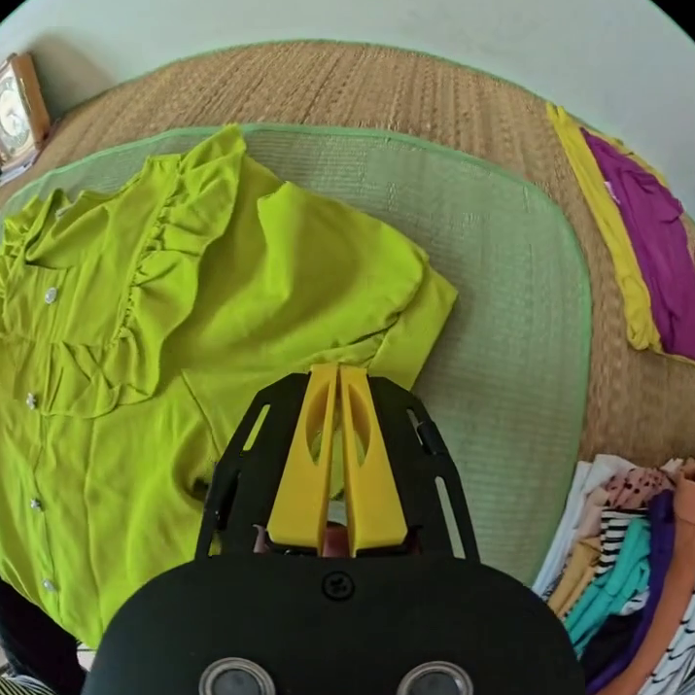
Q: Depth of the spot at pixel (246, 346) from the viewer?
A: ~19.2 centimeters
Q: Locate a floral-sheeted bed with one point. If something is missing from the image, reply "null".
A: null
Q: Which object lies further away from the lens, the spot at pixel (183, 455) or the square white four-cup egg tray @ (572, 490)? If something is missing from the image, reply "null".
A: null
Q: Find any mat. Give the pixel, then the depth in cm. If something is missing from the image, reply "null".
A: (502, 291), 21.6 centimeters
